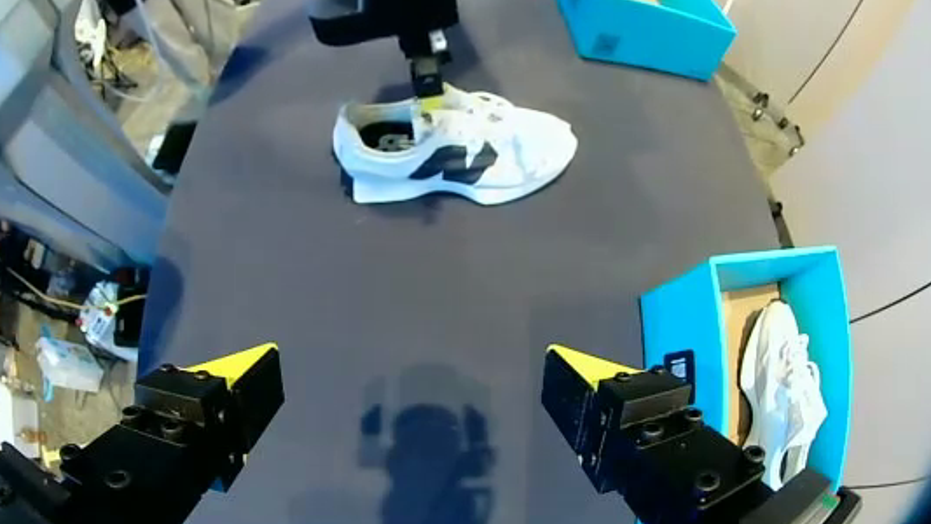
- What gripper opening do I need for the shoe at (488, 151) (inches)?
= 4.7
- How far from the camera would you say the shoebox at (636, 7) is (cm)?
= 42.6
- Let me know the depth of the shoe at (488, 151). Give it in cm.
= 39.2
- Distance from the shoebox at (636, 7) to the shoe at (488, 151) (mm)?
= 369
